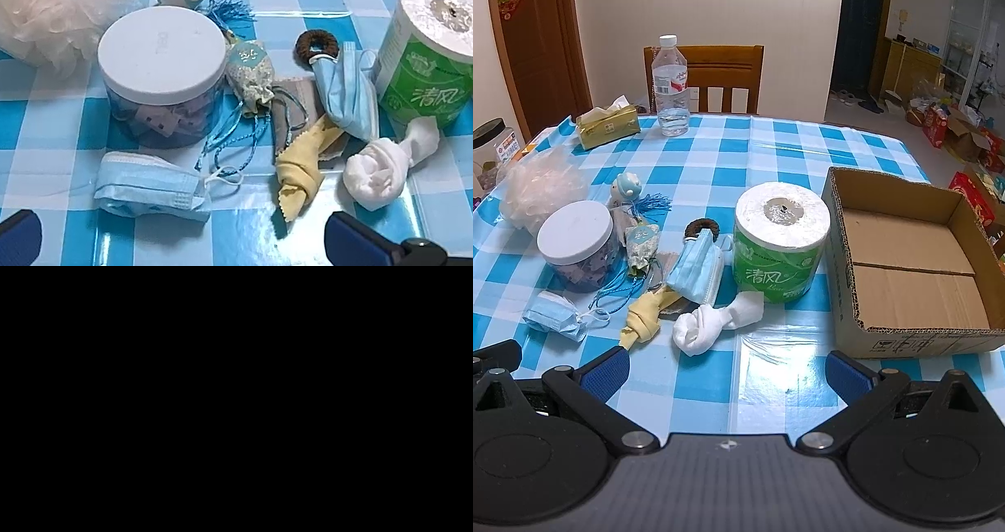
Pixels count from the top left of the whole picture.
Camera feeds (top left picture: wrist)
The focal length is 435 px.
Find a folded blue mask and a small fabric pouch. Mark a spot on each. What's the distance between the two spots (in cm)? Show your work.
Folded blue mask: at (152, 188), depth ≈ 29.1 cm
Small fabric pouch: at (250, 76), depth ≈ 36.7 cm
Gap across the image ≈ 11.3 cm
Depth gap = 36.7 − 29.1 = 7.6 cm
Distance = √(gap across the image² + depth gap²) = √(11.3² + 7.6²) = 13.6 cm
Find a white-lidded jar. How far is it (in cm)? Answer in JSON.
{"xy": [163, 76], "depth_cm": 31.0}
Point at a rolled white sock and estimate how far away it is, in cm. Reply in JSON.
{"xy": [387, 166], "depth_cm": 29.6}
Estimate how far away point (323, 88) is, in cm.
34.7
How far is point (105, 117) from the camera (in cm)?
37.7
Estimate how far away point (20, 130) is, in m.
0.370
